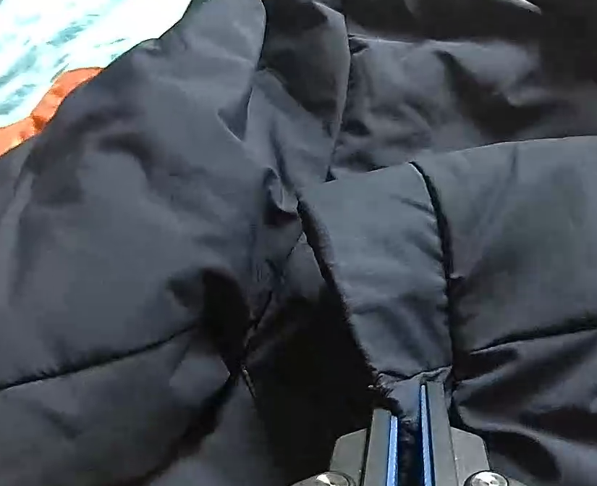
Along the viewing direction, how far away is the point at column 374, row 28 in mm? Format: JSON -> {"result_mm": 206}
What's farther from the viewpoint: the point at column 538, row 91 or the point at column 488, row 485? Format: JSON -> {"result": "point at column 538, row 91"}
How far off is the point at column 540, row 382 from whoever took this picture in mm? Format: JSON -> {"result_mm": 111}
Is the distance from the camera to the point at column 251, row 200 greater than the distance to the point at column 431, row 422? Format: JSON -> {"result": true}
